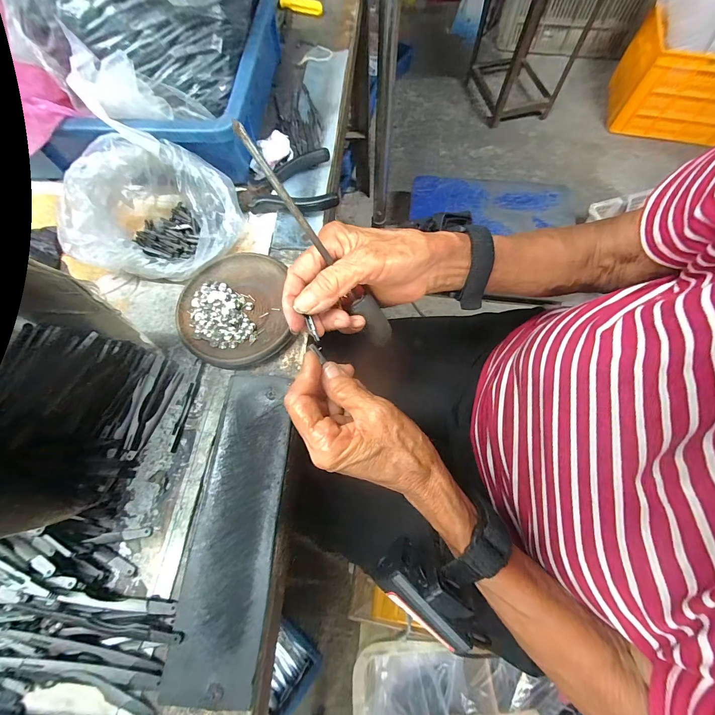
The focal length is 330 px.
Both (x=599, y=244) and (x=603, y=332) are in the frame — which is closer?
(x=603, y=332)

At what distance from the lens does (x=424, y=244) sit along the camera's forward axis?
0.226 metres

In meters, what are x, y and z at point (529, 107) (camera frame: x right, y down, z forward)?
(0.672, -0.979, 1.283)

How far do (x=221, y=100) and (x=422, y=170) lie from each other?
108.4cm

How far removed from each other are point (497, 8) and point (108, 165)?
197.2 cm

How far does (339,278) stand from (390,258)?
3.6 centimetres

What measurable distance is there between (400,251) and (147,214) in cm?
31.2

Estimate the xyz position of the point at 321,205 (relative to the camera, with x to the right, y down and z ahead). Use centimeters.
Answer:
(-3.7, -15.5, 33.5)

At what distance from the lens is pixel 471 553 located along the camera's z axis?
20.3 centimetres

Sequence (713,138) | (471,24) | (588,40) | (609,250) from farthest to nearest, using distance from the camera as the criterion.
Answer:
1. (471,24)
2. (588,40)
3. (713,138)
4. (609,250)

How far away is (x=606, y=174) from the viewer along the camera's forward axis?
1189 mm

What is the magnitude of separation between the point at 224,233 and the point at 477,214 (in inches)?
35.69

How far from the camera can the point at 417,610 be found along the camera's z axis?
0.713ft

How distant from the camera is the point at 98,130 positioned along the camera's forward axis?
30.8 cm

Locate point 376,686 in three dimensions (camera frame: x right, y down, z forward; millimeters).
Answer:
(26, 447, 445)

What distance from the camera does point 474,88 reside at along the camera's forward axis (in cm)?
140.0

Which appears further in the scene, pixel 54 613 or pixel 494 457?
pixel 494 457

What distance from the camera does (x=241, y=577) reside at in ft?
0.745

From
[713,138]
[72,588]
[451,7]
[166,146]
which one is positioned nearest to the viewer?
[72,588]

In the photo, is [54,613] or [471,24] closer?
[54,613]

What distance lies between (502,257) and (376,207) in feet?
2.517

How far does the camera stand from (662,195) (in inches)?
9.08

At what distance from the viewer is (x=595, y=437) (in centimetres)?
22.1
